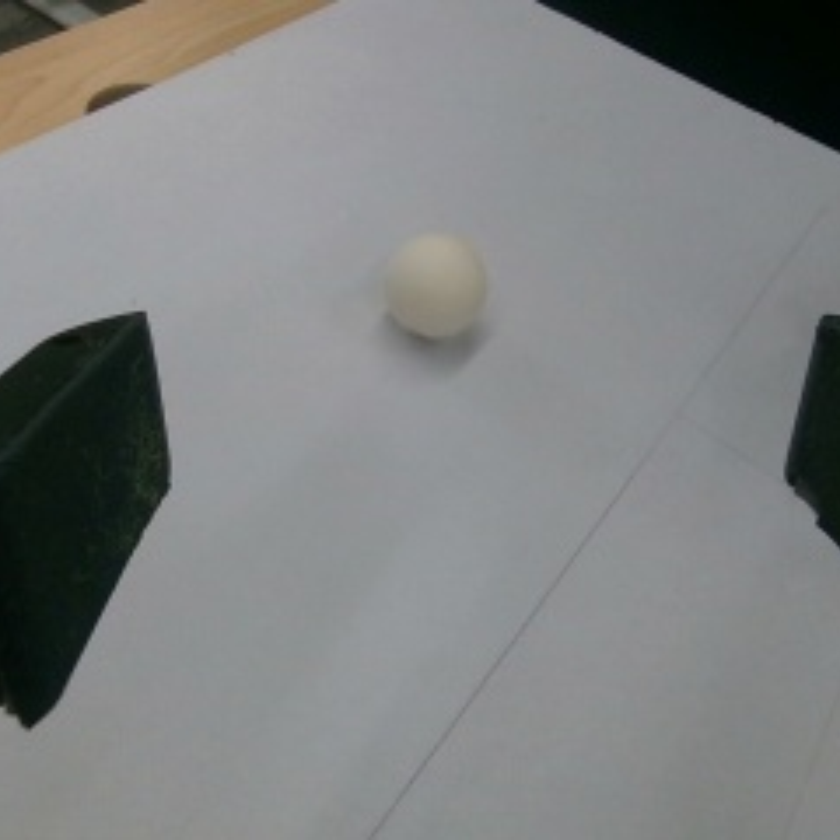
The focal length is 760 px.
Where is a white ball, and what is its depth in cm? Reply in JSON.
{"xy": [439, 274], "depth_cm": 27.8}
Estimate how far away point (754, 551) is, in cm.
26.9
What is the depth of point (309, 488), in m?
0.26
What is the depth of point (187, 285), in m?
0.30
